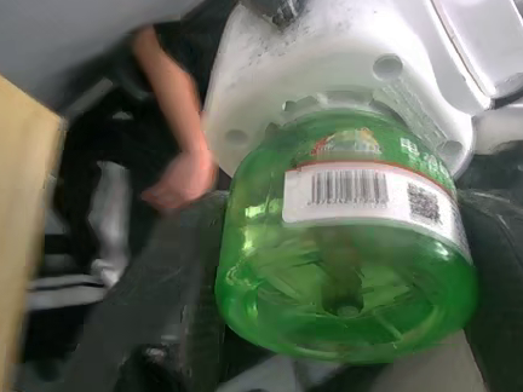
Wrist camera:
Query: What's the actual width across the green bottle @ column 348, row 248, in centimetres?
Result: About 3.9 cm
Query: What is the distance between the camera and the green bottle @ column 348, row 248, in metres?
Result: About 0.068 m
